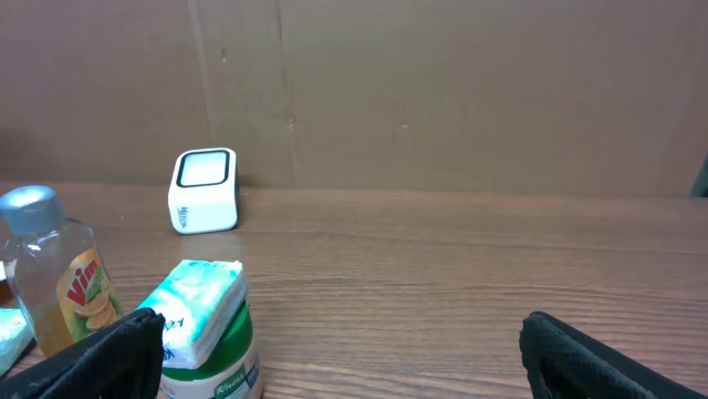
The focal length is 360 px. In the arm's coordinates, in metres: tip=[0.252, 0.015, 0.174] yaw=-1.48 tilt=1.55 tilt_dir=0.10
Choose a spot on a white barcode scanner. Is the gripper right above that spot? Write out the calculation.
White barcode scanner: pixel (202, 197)
Where the gripper would land: below the image
Error right in the image ≈ -0.209 m
Error up in the image ≈ 0.370 m
Image right, in the arm's axes = (cos(yaw), sin(yaw)) = (cos(-1.48), sin(-1.48)) = (0.091, -0.996)
Image up, in the arm's axes = (-sin(yaw), cos(yaw)) = (0.996, 0.091)
Move = error right × image right + error up × image up = -0.209 × (0.091, -0.996) + 0.370 × (0.996, 0.091) = (0.350, 0.242) m
Target = tip + move = (0.252, 0.015) + (0.350, 0.242) = (0.602, 0.257) m
Length of the move = √(0.350² + 0.242²) = 0.426 m
Lined up (within 0.02 m)? 0.426 ≥ 0.02, so no
